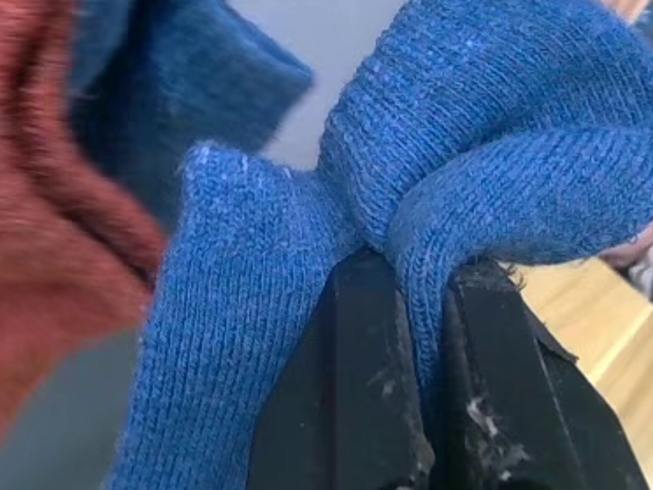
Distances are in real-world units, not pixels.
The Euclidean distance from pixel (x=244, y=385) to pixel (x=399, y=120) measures 41 millimetres.
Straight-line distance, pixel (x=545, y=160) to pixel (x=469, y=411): 36 millimetres.
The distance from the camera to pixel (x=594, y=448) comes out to 65 millimetres.
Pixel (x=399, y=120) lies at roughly 95 millimetres from the camera.
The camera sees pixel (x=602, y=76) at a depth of 85 millimetres.
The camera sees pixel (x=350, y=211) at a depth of 100 millimetres.
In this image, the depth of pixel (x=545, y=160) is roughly 84 millimetres.
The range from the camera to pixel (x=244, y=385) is 88 millimetres.
